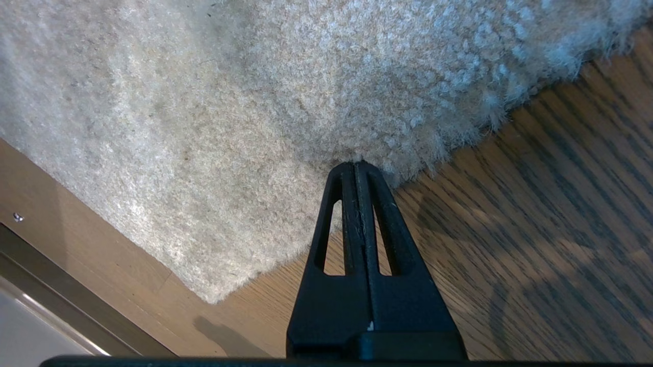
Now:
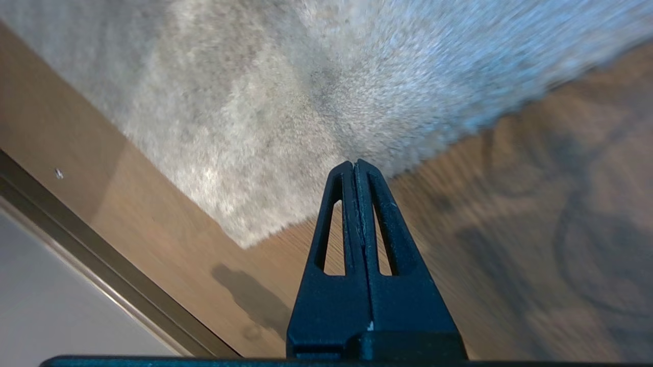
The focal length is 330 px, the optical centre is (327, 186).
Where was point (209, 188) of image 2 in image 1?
[145, 227]
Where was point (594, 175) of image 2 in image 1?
out of view
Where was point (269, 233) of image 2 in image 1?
[235, 285]
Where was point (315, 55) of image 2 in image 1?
out of view
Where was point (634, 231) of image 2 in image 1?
out of view
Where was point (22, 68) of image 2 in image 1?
out of view
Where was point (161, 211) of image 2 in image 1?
[120, 255]
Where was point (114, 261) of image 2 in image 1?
[96, 310]
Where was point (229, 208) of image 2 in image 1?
[178, 253]
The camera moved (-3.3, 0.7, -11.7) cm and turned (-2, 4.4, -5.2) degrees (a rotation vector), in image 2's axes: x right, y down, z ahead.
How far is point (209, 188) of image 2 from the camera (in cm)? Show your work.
Match in image 1: (145, 227)
Lens distortion: small
With the camera's turn undone = (145, 227) rotated by (2, -4.4, 5.2) degrees = (108, 198)
Disparity in x = 108 - 209 = -101 px
Pixels from centre = 108 - 327 = -219 px
Depth = (focal length · move right - pixels from centre · move ahead) / disparity = (330 · (-3.3) - (-219) · (-11.7)) / (-101) = (-1089 - 2562.3) / (-101) = -3651.3 / (-101) = 36.2 cm
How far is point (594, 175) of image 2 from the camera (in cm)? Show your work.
Match in image 1: out of view, so can't triangulate
Estimated depth ≈ 18.4 cm
